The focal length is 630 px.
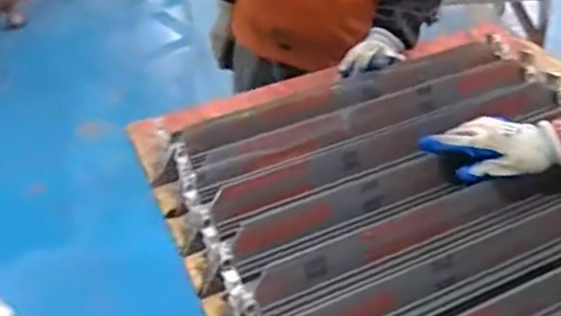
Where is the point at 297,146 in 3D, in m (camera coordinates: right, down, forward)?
(0.023, -0.016, 0.857)

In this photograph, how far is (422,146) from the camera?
79.5 centimetres

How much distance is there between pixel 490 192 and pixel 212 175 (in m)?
0.351

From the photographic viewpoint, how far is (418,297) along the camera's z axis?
65.3 centimetres

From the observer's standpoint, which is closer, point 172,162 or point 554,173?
point 554,173

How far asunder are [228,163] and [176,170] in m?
0.067

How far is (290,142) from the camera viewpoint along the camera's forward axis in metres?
0.860

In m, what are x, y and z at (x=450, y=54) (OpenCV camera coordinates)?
(0.268, -0.165, 0.984)

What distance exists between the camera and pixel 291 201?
0.771m

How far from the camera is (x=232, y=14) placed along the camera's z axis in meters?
1.323

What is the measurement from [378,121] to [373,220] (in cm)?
23.3

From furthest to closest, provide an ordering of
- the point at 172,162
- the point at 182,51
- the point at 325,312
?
the point at 182,51 > the point at 172,162 > the point at 325,312

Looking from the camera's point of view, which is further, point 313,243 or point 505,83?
point 505,83

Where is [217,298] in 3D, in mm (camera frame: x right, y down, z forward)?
(-69, 155, 706)

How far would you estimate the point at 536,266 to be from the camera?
2.154ft

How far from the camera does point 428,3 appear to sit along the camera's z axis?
3.519 ft

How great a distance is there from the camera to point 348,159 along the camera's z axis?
0.805 metres

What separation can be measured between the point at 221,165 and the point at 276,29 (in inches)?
16.79

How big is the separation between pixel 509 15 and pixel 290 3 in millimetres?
1774

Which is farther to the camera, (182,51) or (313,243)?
(182,51)

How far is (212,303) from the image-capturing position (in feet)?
2.325

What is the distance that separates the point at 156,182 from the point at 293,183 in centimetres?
20.5

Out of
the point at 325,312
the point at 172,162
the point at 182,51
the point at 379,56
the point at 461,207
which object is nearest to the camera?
the point at 325,312
